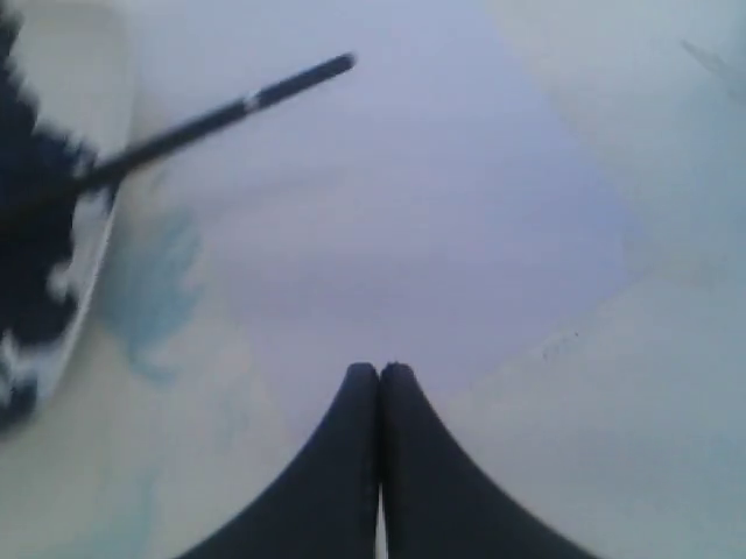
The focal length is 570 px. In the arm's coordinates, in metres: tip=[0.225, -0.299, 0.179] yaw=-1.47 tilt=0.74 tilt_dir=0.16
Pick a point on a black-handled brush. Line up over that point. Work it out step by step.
Black-handled brush: pixel (177, 139)
Spot straight below the gripper: (395, 449)
Gap right in the picture ~ -0.123 m
Gap up in the picture ~ 0.168 m
Picture right, in the arm's axes = (cos(yaw), sin(yaw)) = (cos(-1.47), sin(-1.47)) = (0.101, -0.995)
Picture up, in the arm's axes = (-sin(yaw), cos(yaw)) = (0.995, 0.101)
Move = gap right * picture right + gap up * picture up = -0.123 * (0.101, -0.995) + 0.168 * (0.995, 0.101) = (0.155, 0.139) m
Goal = tip + move = (0.225, -0.299) + (0.155, 0.139) = (0.380, -0.160) m
Distance to move = sqrt(0.155**2 + 0.139**2) = 0.208 m
Lined up already (within 0.02 m)? 0.208 >= 0.02, so no
